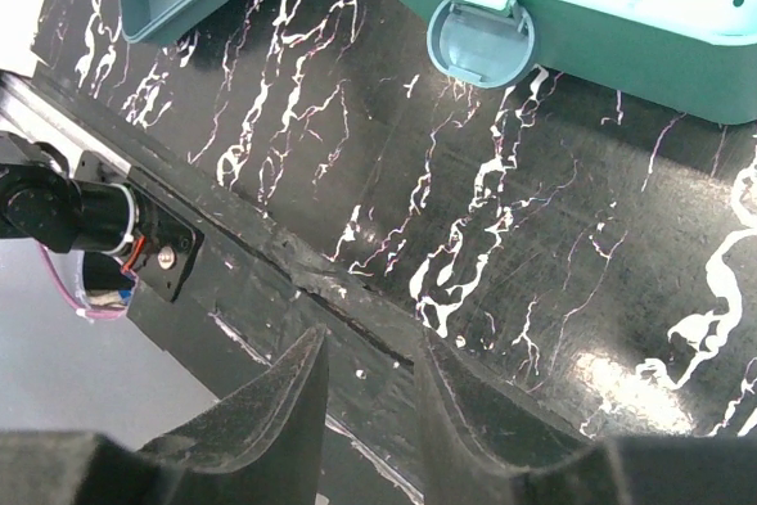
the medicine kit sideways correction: 2.8in to the right
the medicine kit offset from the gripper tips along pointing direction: 4.3in
